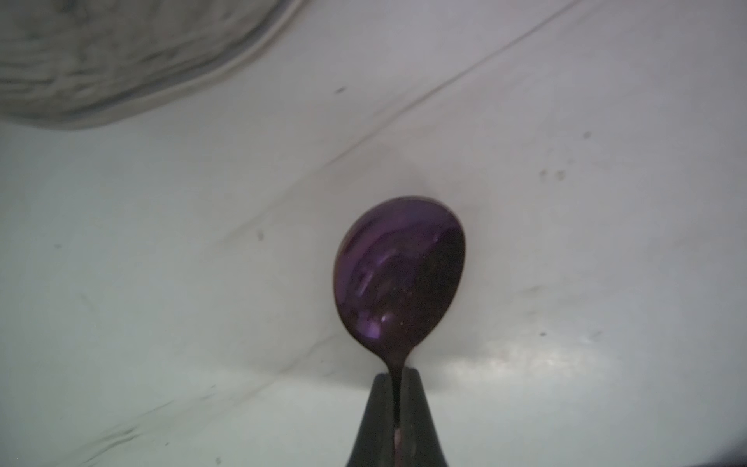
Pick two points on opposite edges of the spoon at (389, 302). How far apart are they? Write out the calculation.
Actual span ≈ 3.7 cm
Endpoints: (334, 278), (437, 323)
Span in the image = √((437 − 334)² + (323 − 278)²) = 112 px
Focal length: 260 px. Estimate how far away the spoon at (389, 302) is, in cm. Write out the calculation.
Depth = focal length × actual span ÷ span in the image = 260 × 3.7 ÷ 112 = 8.6 cm
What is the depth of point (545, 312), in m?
0.085
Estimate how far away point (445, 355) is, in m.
0.092
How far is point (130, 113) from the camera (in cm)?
8.2
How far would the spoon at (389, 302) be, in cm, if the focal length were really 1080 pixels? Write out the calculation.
Depth = focal length × actual span ÷ span in the image = 1080 × 3.7 ÷ 112 = 35.7 cm
